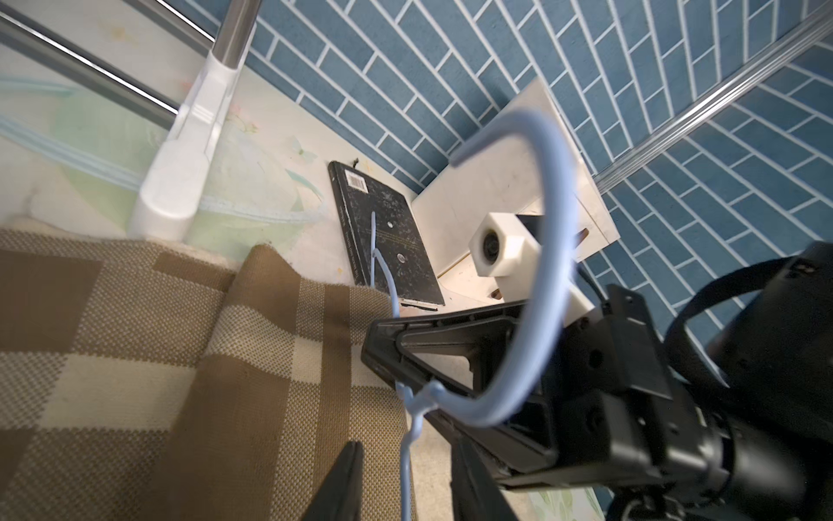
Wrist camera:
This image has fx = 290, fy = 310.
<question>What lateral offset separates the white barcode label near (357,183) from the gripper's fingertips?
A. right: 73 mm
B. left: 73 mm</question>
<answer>B.</answer>
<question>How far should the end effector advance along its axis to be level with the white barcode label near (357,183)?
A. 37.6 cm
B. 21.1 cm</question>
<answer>A.</answer>
